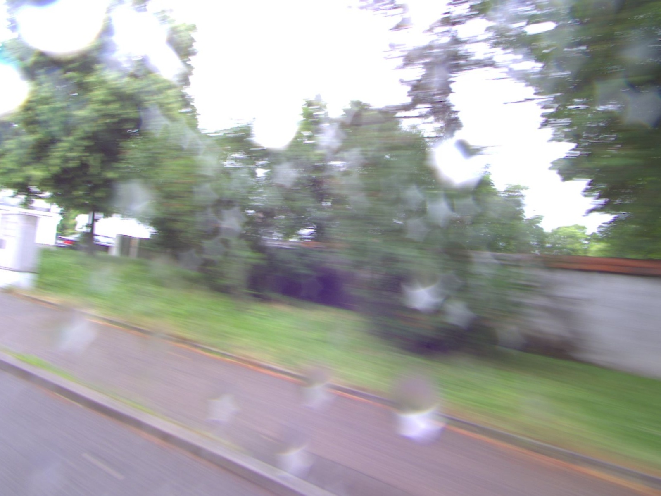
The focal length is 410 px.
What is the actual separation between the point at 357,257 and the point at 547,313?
4.22m

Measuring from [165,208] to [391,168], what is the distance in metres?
4.84

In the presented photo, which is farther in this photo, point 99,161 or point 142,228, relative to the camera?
point 99,161

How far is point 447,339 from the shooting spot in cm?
640

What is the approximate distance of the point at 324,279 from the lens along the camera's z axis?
11.6 metres

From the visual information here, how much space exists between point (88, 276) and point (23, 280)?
1.13 meters

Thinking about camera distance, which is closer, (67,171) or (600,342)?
(600,342)

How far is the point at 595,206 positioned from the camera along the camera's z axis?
1064 centimetres

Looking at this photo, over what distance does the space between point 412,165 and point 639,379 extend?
15.3 ft

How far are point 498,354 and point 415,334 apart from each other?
6.33 feet

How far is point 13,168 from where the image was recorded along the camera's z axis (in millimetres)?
10079

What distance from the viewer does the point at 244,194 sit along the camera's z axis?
8122 millimetres

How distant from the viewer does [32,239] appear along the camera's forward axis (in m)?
7.88

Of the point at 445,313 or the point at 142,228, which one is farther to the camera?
the point at 142,228

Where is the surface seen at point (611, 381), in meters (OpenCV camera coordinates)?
(3.92, 1.80, 5.77)

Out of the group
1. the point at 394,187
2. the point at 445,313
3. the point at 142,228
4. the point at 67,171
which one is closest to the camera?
the point at 394,187

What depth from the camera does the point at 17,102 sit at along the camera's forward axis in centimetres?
956

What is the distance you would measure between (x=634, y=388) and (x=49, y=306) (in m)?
9.10

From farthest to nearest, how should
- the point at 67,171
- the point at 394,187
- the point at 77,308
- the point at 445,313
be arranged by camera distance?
1. the point at 67,171
2. the point at 77,308
3. the point at 445,313
4. the point at 394,187

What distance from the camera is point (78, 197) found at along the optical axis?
1073 cm

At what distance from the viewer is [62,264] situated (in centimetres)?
927

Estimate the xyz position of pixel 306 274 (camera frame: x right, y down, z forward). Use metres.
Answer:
(-0.59, 0.64, 10.11)

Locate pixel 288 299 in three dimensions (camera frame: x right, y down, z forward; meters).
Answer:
(-1.22, 1.44, 11.89)
